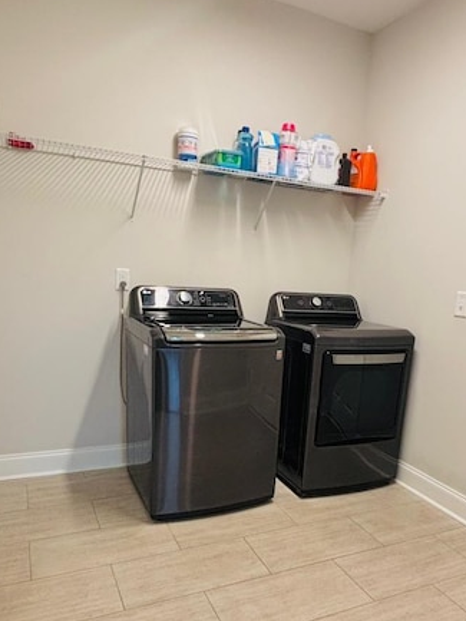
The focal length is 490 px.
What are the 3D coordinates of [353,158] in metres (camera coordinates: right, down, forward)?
(0.76, -0.89, 3.16)

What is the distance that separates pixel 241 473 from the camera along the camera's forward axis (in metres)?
2.35

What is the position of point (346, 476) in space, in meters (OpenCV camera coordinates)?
(0.65, 0.96, 2.62)

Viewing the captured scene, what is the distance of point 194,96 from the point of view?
290 cm

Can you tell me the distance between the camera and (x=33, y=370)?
270cm

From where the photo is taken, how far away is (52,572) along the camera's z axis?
1848 millimetres

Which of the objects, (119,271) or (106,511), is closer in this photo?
(106,511)

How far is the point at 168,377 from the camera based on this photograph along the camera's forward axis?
215 cm

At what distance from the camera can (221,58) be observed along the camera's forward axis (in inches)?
116

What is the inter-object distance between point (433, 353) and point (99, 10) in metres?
2.43

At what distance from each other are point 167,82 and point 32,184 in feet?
2.91

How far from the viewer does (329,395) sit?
253 cm

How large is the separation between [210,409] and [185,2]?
2.13 m

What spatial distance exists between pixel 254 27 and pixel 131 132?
943mm

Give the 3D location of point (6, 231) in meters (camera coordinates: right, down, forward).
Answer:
(-1.11, -0.35, 2.62)

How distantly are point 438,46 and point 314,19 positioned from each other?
0.77 m

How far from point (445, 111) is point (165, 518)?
254cm

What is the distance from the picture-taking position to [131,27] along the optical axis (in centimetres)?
278

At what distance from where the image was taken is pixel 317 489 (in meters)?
2.57

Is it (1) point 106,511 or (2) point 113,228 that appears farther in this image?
(2) point 113,228
